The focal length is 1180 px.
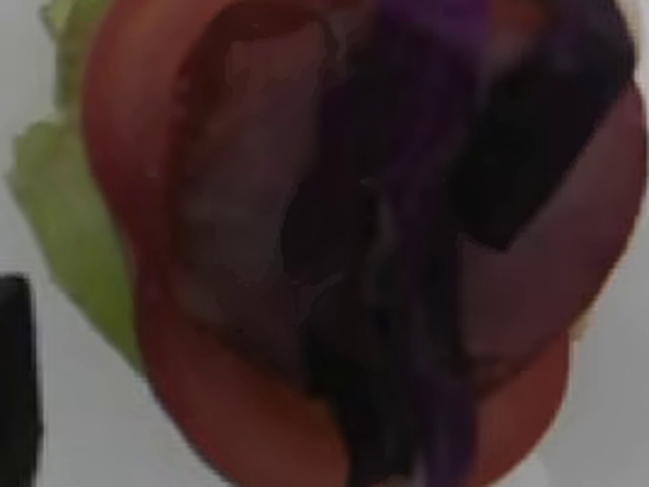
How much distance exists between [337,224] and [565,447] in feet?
0.303

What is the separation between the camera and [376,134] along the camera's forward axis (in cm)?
12.8

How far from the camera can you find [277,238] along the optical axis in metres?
0.146

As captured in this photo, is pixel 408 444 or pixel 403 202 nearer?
pixel 403 202

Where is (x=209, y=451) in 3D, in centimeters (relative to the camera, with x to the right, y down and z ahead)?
(-1.6, 2.9, 17.2)

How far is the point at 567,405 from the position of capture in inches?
8.11

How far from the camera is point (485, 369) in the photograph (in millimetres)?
160

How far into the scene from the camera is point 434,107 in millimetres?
128

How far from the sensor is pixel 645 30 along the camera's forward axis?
177 mm

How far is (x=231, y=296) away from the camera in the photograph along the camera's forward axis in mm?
154

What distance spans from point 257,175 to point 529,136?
0.107ft

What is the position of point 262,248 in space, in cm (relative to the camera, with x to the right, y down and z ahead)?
(-0.8, 0.1, 14.8)

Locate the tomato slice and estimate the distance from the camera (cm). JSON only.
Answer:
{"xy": [231, 42], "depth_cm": 14.4}

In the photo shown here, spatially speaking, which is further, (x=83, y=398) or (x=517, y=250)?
(x=83, y=398)

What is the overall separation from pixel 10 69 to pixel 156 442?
0.069 metres

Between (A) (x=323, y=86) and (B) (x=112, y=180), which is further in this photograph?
(B) (x=112, y=180)

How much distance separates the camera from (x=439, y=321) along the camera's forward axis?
0.471ft

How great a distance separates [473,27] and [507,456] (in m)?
0.072
